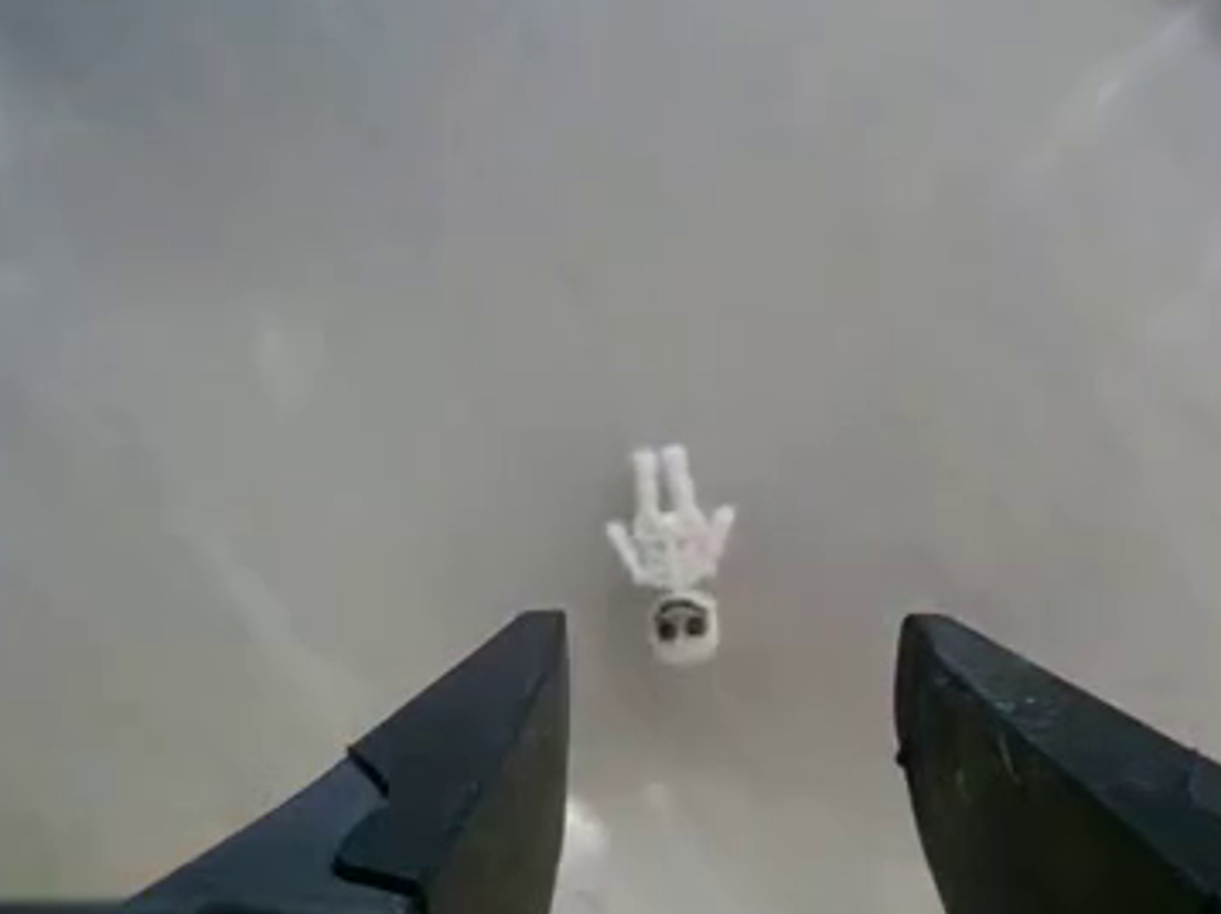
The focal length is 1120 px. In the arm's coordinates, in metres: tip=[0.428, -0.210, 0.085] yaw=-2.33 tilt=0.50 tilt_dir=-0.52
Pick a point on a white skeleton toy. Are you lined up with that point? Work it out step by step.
White skeleton toy: at (673, 543)
Where the gripper would land: (778, 662)
Error right in the picture ~ -0.017 m
Error up in the picture ~ 0.020 m
Picture right, in the arm's axes = (cos(yaw), sin(yaw)) = (cos(-2.33), sin(-2.33)) = (-0.688, -0.725)
Picture up, in the arm's axes = (-sin(yaw), cos(yaw)) = (0.725, -0.688)
Move = error right * picture right + error up * picture up = -0.017 * (-0.688, -0.725) + 0.020 * (0.725, -0.688) = (0.026, -0.001) m
New position = tip + move = (0.428, -0.210) + (0.026, -0.001) = (0.454, -0.211) m
Distance to move = sqrt(0.026**2 + (-0.001)**2) = 0.026 m
Lined up (within 0.02 m)? 0.026 >= 0.02, so no
